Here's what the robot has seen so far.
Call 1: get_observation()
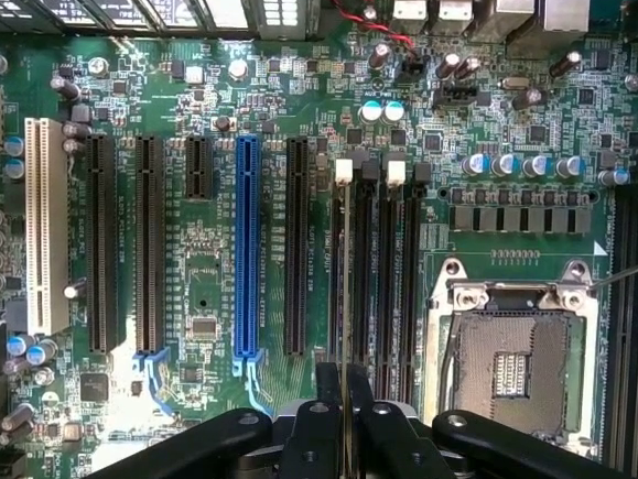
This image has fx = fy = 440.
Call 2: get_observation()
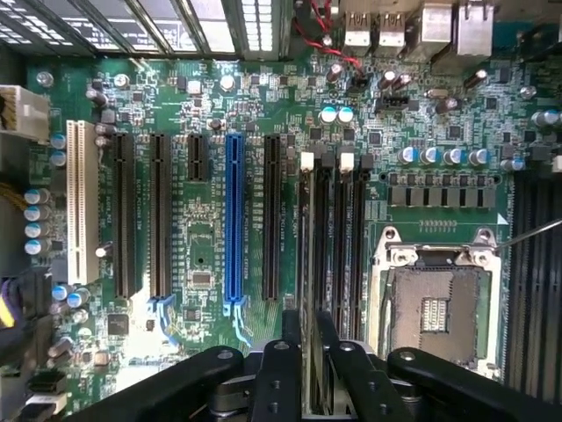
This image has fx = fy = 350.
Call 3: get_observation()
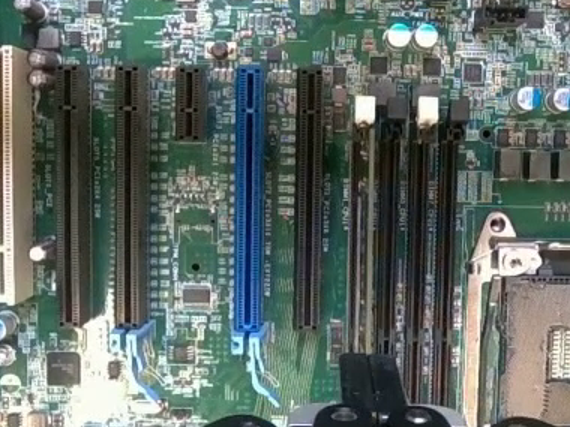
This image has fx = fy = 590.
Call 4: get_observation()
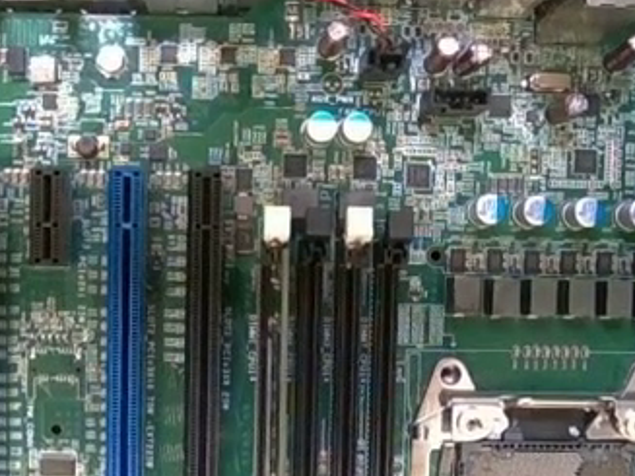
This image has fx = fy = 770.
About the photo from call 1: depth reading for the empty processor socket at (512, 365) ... 19.1cm.
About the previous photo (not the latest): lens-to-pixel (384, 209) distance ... 20.7cm.
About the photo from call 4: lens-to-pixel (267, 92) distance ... 21.1cm.
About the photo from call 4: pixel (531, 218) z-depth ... 21.1cm.
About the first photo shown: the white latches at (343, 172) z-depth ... 16.8cm.
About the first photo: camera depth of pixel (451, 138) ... 18.7cm.
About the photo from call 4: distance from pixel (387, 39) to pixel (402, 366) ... 8.4cm.
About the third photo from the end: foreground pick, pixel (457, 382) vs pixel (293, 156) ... Pixel (457, 382).
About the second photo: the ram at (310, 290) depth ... 19.6cm.
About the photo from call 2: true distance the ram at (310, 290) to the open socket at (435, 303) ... 7.3cm.
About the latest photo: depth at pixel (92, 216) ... 20.2cm.
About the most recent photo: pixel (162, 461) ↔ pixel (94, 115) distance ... 9.5cm.
